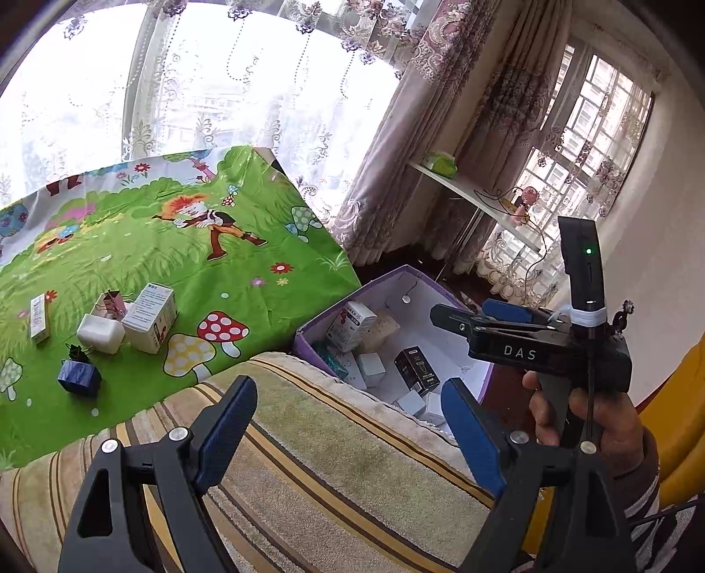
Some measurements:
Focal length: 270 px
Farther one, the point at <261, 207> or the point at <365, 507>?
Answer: the point at <261, 207>
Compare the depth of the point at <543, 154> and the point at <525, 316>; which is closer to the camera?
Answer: the point at <525, 316>
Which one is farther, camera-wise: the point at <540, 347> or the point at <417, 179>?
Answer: the point at <417, 179>
